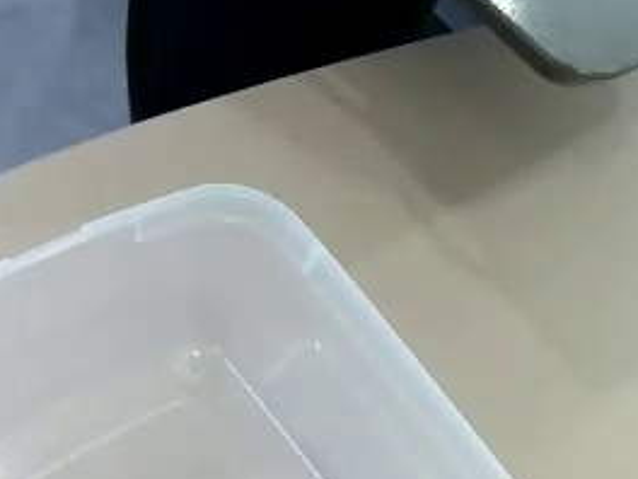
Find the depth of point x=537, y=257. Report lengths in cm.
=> about 55.4 centimetres
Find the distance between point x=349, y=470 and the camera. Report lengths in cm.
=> about 41.8 centimetres
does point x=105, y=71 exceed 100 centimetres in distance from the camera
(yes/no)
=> yes
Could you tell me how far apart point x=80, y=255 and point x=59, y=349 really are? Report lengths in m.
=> about 0.066 metres
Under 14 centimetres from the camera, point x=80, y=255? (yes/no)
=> no
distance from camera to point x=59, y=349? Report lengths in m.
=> about 0.394 metres
